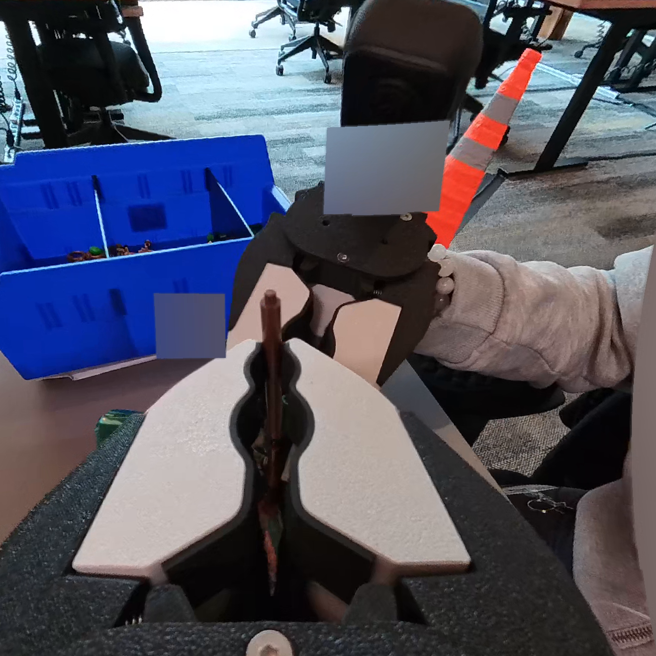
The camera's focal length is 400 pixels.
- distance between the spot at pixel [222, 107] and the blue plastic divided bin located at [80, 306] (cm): 291.3
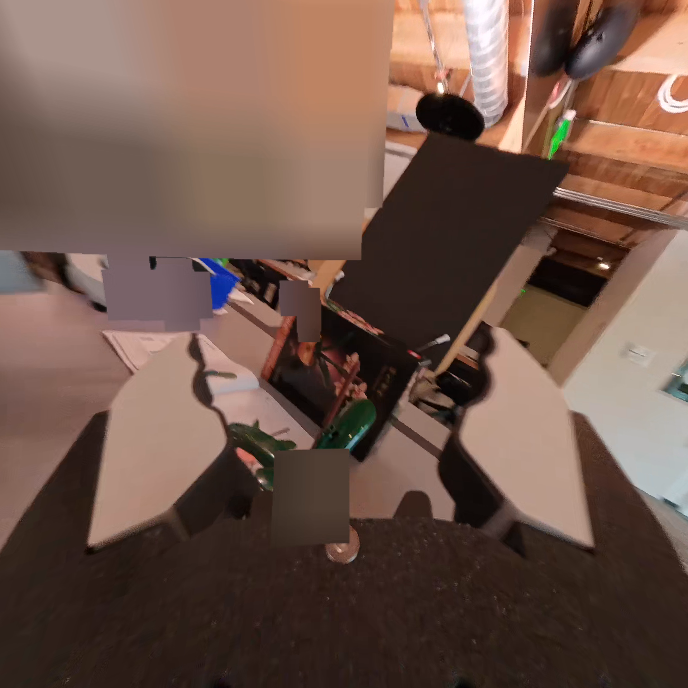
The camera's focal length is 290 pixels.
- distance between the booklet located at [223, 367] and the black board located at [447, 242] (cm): 48.1
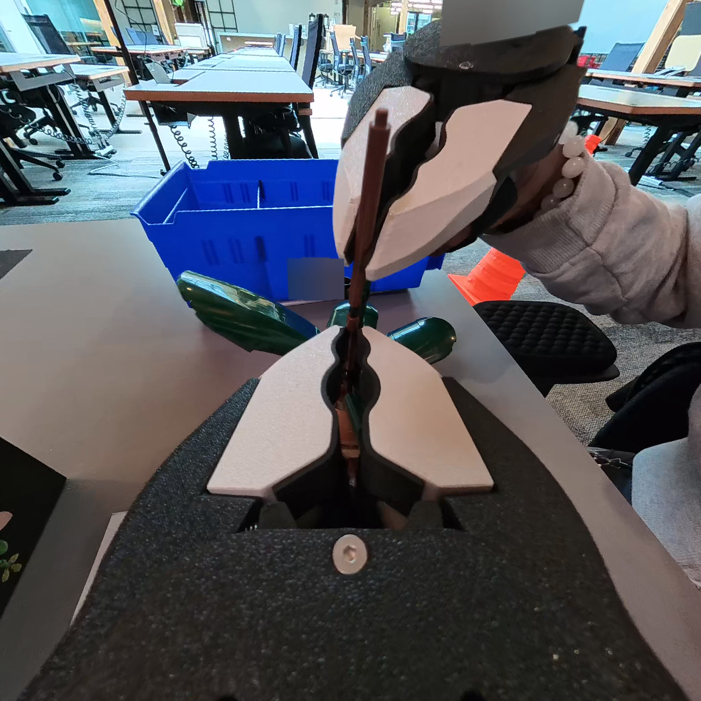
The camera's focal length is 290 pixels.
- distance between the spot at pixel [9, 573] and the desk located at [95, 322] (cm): 23.8
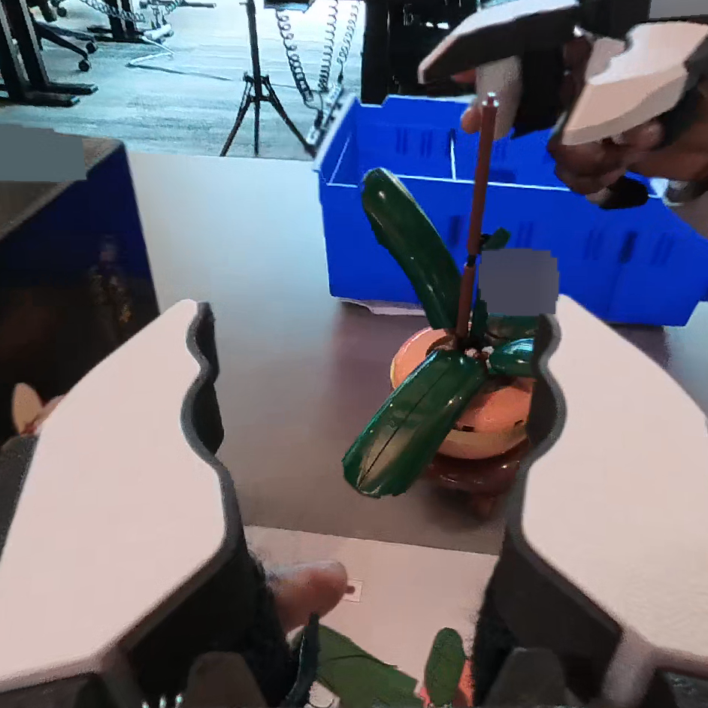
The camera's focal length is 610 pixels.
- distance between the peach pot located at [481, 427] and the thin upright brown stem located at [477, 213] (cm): 9.8
